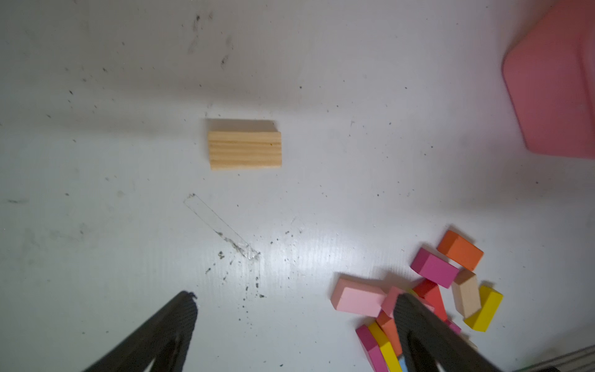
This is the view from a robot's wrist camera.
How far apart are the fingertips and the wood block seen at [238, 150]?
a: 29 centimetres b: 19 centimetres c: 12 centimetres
c: 12 centimetres

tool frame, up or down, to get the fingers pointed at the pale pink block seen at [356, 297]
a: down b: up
a: down

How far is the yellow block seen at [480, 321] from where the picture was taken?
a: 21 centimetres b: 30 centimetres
b: 30 centimetres

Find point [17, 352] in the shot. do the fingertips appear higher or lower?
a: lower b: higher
b: higher

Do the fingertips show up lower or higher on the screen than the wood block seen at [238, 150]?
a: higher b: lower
b: lower

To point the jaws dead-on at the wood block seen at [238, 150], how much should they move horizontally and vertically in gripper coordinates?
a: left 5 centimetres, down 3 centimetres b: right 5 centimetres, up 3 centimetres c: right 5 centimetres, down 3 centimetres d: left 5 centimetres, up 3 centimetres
d: left 5 centimetres, up 3 centimetres

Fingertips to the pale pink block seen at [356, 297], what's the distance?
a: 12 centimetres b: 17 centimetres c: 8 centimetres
b: 17 centimetres

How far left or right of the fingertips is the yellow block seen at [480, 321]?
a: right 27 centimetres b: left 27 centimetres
a: right 27 centimetres

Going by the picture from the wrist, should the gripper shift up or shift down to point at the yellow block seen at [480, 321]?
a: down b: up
a: down

